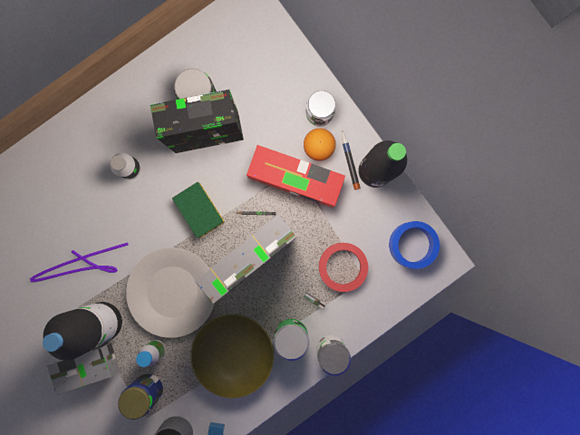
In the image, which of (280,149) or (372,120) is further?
(372,120)

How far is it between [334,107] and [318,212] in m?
0.237

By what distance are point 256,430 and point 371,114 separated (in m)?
1.177

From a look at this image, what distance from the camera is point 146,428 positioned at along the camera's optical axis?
1.442 meters

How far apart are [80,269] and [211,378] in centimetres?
37.5

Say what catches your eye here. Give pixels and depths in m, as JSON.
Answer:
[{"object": "box", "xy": [83, 369], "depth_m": 1.371}]

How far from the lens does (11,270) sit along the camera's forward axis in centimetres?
145.7

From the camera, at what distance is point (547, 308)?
7.537ft

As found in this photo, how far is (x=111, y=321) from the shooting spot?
4.500 feet

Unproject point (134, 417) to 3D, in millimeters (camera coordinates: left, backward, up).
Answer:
(309, -1306, -397)

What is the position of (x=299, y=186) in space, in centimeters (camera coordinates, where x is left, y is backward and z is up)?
(-2.0, -139.1, 6.6)

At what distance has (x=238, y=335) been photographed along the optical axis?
4.744 ft

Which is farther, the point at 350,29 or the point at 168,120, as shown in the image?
the point at 350,29

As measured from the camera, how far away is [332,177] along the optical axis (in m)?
1.392

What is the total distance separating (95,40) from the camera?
2.337m

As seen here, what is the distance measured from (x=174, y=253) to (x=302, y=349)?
352 mm

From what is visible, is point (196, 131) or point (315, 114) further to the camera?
point (315, 114)

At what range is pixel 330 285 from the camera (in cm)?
143.1
